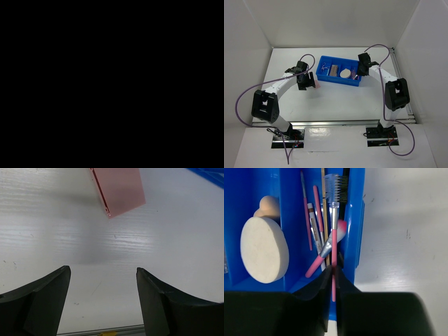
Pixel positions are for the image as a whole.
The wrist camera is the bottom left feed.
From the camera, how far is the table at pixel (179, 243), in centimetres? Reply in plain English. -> Looking through the camera, the table at pixel (179, 243) is about 26cm away.
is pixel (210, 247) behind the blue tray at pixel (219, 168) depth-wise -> Yep.
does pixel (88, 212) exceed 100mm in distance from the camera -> Yep.
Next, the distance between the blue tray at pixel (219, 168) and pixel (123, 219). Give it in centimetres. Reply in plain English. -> The distance of the blue tray at pixel (219, 168) from pixel (123, 219) is about 11cm.
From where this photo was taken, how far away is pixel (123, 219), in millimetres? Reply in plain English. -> In camera coordinates, pixel (123, 219) has a depth of 207mm.
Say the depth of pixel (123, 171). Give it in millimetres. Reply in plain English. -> From the lens, pixel (123, 171) is about 171mm away.
